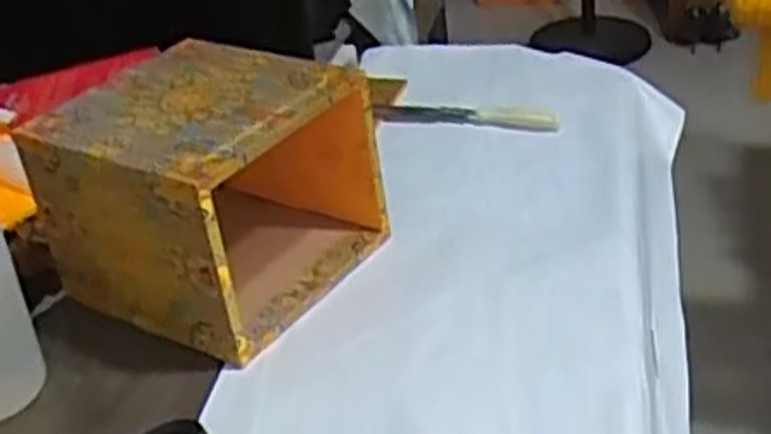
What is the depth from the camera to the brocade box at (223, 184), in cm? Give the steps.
Edge pixels: (34, 202), (386, 202)
Physical size parallel to the image plane: about 25.8 cm
Apparent size = 386 - 34 = 352 px
Focal length: about 1010 px
Depth = focal length * physical size / apparent size = 1010 * 25.8 / 352 = 74.0 cm
